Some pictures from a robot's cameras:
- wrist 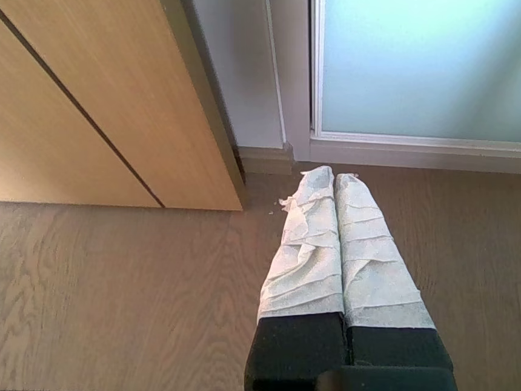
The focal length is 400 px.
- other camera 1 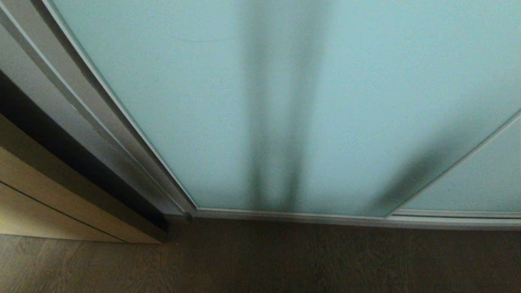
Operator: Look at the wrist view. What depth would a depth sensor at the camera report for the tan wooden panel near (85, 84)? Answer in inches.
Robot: 17.8 inches
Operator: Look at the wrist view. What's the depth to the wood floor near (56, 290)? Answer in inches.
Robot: 29.7 inches
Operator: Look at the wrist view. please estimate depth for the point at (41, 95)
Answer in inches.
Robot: 18.8 inches
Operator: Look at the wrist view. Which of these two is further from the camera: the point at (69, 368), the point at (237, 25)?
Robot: The point at (69, 368)
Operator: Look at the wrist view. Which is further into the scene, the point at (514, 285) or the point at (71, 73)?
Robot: The point at (514, 285)
